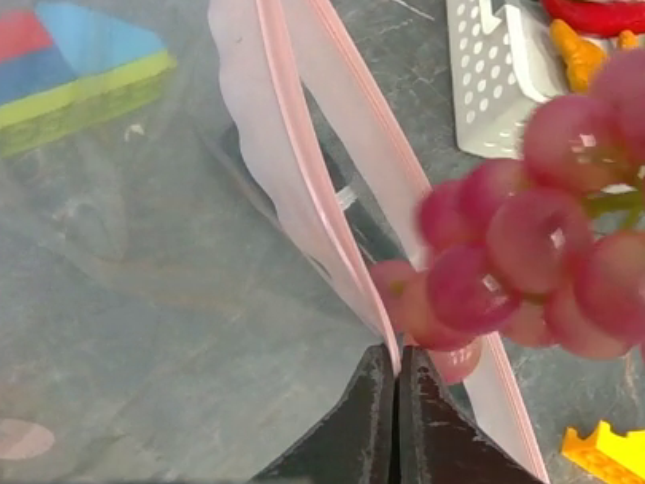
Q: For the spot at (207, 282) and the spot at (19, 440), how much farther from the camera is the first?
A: Looks like 5.9 cm.
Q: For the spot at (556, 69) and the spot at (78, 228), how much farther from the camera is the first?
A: Looks like 19.0 cm.
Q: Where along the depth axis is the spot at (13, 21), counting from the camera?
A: Somewhere near 33.4 cm.
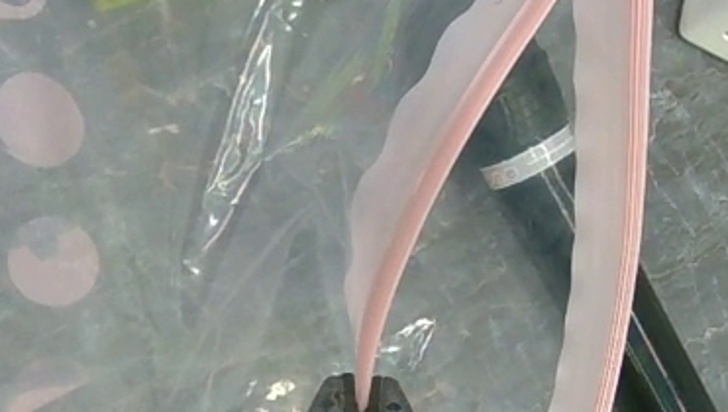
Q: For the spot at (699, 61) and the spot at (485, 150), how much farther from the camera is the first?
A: Looks like 6.6 cm.
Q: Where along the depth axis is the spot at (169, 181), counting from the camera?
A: Somewhere near 29.2 cm.
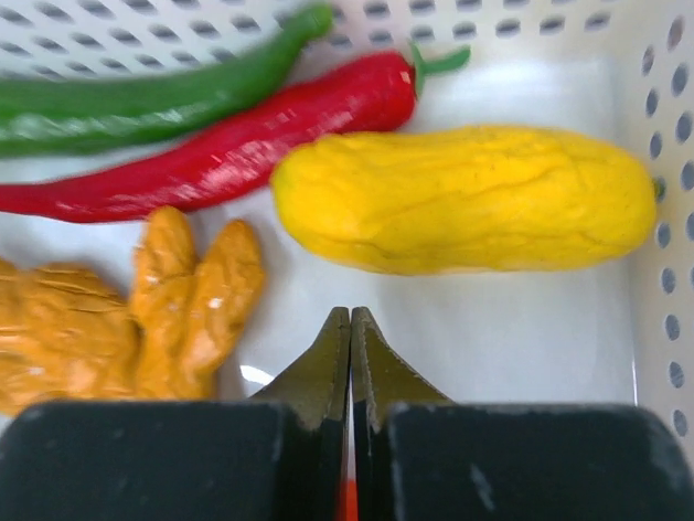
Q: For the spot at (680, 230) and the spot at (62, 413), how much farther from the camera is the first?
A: Looks like 10.9 cm.
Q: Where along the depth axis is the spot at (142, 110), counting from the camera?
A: Somewhere near 17.8 cm.
